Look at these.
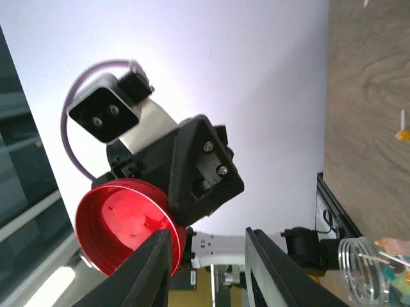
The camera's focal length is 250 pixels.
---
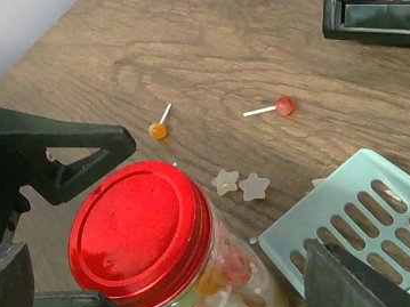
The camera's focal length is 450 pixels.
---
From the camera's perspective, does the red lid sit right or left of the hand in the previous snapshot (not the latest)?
left

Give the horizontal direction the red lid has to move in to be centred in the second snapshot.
right

